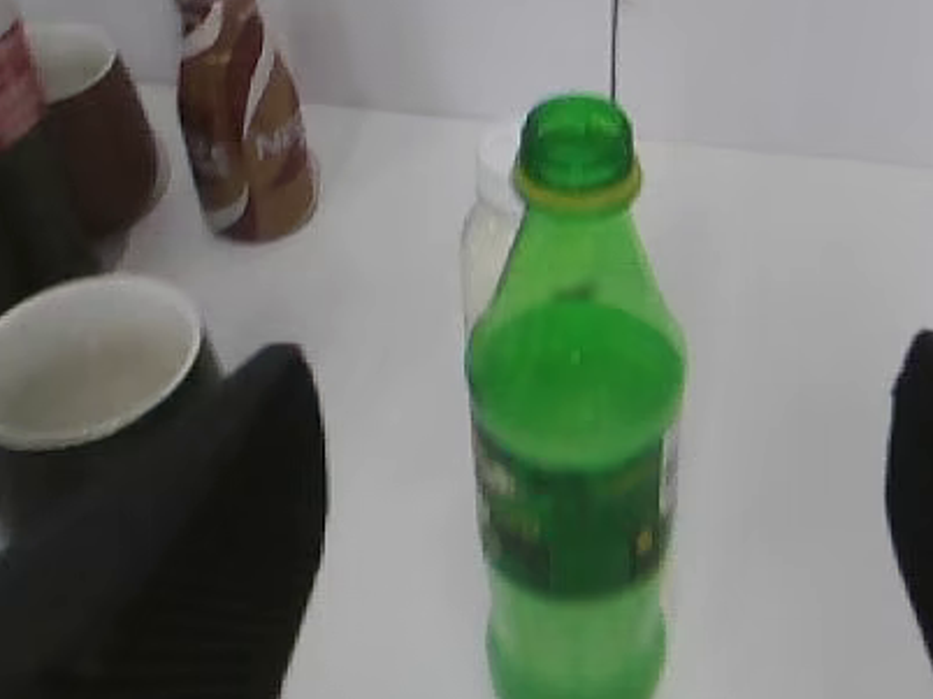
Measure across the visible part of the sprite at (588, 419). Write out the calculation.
Real size ≈ 5.4 cm
Endpoints: (471, 428), (680, 413)
Apparent size = √((680 − 471)² + (428 − 413)²) = 210 px
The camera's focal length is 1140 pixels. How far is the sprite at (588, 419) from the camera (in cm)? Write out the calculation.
Distance = focal length × real size / apparent size = 1140 × 5.4 / 210 = 29.3 cm
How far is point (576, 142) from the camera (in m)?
0.250
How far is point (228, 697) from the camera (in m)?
0.094
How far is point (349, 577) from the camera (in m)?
0.419
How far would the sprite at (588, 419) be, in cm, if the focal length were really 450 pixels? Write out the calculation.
Distance = focal length × real size / apparent size = 450 × 5.4 / 210 = 11.6 cm
